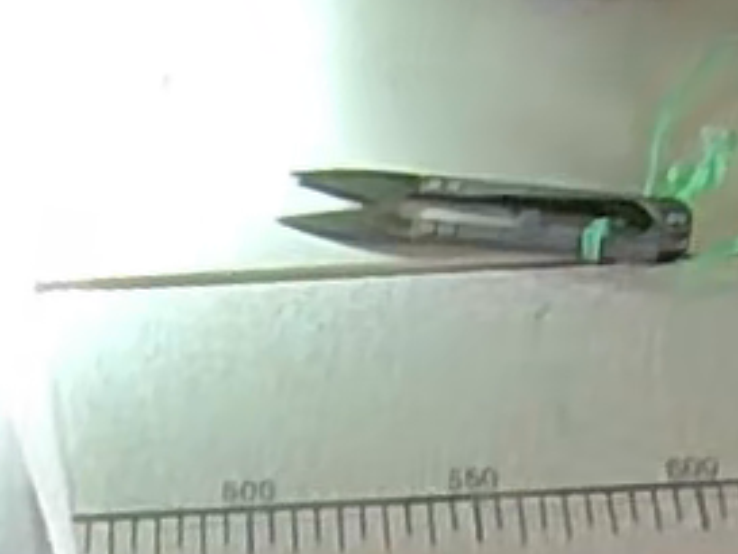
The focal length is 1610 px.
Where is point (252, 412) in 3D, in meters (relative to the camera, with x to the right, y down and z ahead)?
(-0.027, 0.031, 0.369)

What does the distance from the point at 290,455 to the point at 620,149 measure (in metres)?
0.12

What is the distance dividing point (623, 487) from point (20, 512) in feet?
0.43

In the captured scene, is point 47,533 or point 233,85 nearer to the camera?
point 47,533

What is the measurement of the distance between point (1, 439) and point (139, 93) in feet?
0.38

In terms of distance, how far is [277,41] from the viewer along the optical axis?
449 millimetres

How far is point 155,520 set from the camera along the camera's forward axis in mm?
349

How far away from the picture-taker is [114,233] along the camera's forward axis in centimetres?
39.9

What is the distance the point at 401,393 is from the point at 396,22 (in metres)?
0.13

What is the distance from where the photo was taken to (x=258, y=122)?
42.7 centimetres

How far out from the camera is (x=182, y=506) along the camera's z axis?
35.2 centimetres

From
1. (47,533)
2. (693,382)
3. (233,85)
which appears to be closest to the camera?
(47,533)

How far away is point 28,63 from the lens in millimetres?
436

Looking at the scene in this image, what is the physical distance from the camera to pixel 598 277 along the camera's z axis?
0.39 m

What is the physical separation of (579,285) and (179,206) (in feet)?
0.33

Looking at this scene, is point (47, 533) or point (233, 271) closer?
point (47, 533)

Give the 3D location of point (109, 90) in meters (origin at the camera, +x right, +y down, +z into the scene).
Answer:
(-0.069, -0.050, 0.432)

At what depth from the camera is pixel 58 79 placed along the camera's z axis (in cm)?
43.3

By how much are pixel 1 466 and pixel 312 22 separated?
0.17 m

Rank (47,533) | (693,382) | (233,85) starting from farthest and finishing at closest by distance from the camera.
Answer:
(233,85) → (693,382) → (47,533)

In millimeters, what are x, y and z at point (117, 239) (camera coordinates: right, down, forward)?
(-62, -9, 398)

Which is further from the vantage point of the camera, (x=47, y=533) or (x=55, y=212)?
(x=55, y=212)

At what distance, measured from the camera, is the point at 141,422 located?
36.3 cm
